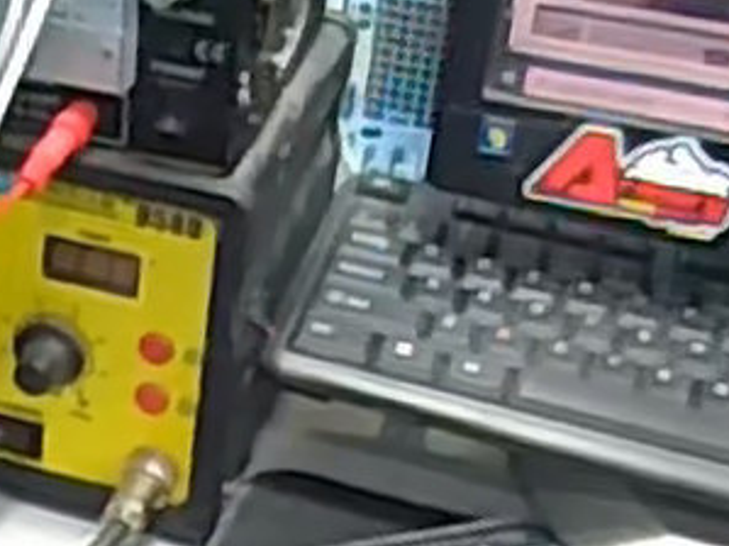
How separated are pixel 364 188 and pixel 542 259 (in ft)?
0.243

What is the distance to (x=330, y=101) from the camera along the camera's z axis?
2.196ft

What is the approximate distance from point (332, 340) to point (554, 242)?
4.27 inches

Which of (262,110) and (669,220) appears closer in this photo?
(262,110)

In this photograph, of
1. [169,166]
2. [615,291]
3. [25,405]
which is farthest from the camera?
[615,291]

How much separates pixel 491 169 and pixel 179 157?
13.9cm

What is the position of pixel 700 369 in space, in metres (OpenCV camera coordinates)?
(0.116, 0.033, 0.641)

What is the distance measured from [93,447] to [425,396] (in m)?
0.113

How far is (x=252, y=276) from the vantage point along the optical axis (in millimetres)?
596

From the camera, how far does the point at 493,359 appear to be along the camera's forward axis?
24.68 inches

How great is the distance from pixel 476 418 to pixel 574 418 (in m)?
0.032

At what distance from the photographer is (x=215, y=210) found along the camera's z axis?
0.559m

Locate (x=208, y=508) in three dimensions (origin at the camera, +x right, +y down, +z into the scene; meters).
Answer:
(-0.054, 0.081, 0.626)

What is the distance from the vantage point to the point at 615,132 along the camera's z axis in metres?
0.631

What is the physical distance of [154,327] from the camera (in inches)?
23.03

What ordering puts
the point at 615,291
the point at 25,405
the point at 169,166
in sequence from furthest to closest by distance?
the point at 615,291, the point at 25,405, the point at 169,166

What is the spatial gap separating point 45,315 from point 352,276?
12.1cm

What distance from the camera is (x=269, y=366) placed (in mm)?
626

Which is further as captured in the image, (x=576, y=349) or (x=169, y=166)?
(x=576, y=349)

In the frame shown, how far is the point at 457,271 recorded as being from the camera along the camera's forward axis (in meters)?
0.669

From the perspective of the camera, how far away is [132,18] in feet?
1.745

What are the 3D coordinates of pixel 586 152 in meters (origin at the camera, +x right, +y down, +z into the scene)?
(0.076, -0.041, 0.636)
